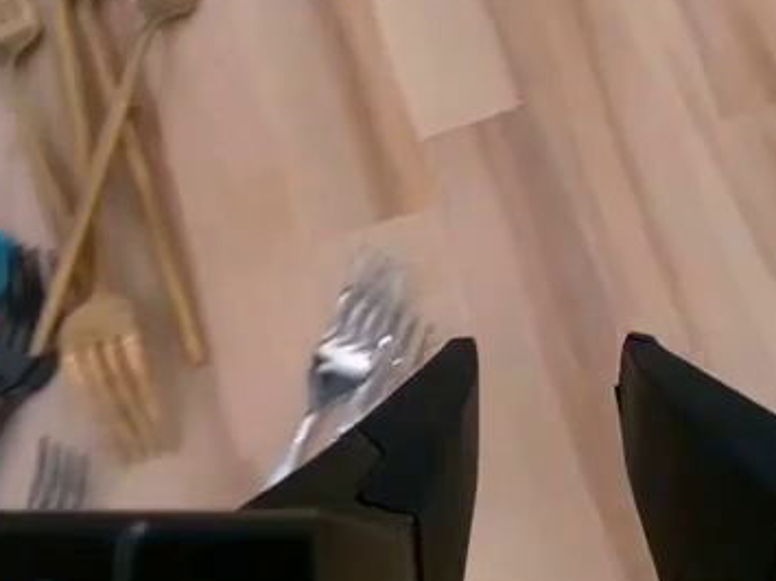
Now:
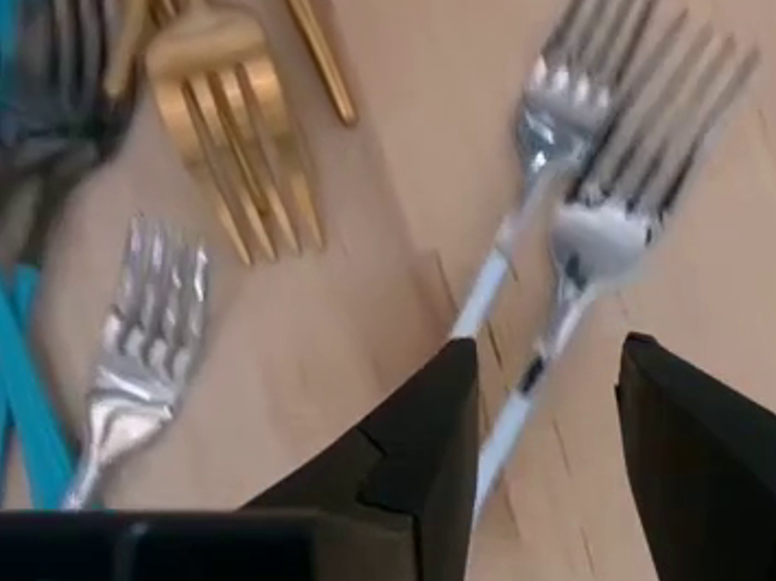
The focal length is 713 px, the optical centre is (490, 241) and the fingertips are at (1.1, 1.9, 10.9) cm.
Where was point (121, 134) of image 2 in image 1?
[51, 373]
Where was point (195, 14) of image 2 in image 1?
[93, 298]
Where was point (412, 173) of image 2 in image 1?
[238, 400]
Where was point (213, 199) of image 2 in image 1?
[101, 420]
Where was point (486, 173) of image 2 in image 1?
[288, 400]
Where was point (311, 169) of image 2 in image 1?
[172, 396]
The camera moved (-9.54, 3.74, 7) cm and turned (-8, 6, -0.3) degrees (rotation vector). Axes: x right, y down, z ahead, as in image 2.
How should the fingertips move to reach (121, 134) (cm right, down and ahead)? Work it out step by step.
In image 1: (51, 373)
Lens distortion: small
With the camera's turn undone = (51, 373) rotated by (8, -6, 0.3) degrees = (-51, 275)
Parallax in x = -51 - 121 = -172 px
Pixels from centre = -51 - 490 = -541 px
Depth = (focal length * move right - pixels from centre * move ahead) / parallax = (713 * (-9.54) - (-541) * 7) / (-172) = (-6802.02 - (-3787)) / (-172) = -3015.02 / (-172) = 17.5 cm
Right of the camera = (x - centre x) * depth / focal length = (121 - 490) * 17.5 / 713 = -9.1 cm
Down from the camera = (y - centre y) * depth / focal length = (134 - 241) * 17.5 / 713 = -2.6 cm
Offset = (right, down, depth) - fingertips = (-9.1, -2.6, 17.5) - (1.1, 1.9, 10.9) = (-10.2, -4.5, 6.6) cm
Between the fingers? no
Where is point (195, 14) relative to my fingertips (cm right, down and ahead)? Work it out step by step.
In image 1: (93, 298)
Lens distortion: small
With the camera's turn undone = (93, 298) rotated by (8, -6, 0.3) degrees = (-11, 196)
Parallax in x = -11 - 195 = -206 px
Pixels from centre = -11 - 490 = -501 px
Depth = (focal length * move right - pixels from centre * move ahead) / parallax = (713 * (-9.54) - (-501) * 7) / (-206) = (-6802.02 - (-3507)) / (-206) = -3295.02 / (-206) = 16.0 cm
Right of the camera = (x - centre x) * depth / focal length = (195 - 490) * 16.0 / 713 = -6.6 cm
Down from the camera = (y - centre y) * depth / focal length = (14 - 241) * 16.0 / 713 = -5.1 cm
Offset = (right, down, depth) - fingertips = (-6.6, -5.1, 16.0) - (1.1, 1.9, 10.9) = (-7.7, -7.0, 5.1) cm
Between the fingers? no
